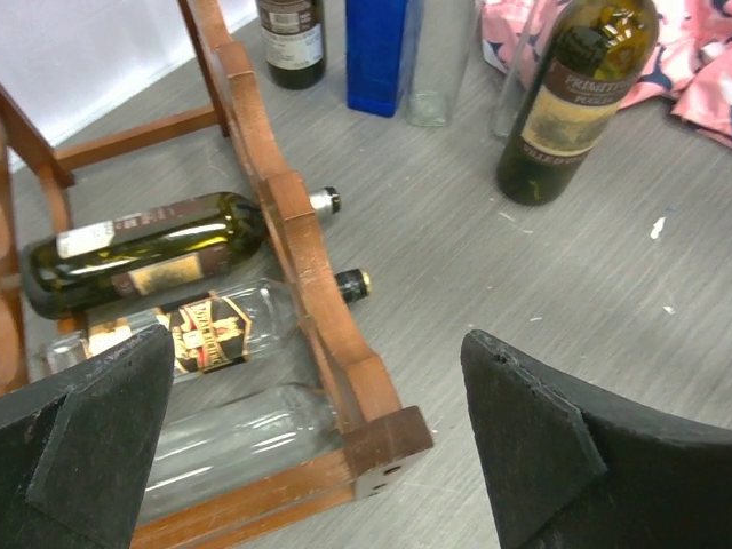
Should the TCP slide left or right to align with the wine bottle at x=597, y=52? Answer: right
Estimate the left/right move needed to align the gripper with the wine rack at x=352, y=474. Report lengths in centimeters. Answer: right by 1.3 cm
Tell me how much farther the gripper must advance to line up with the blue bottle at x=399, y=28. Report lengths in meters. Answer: 0.406 m
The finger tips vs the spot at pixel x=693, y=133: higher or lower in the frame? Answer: lower
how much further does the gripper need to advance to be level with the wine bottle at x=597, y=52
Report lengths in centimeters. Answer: 26.5 cm
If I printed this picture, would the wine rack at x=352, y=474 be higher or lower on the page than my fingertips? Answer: lower
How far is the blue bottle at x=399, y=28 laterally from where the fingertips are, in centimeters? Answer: right by 7.6 cm
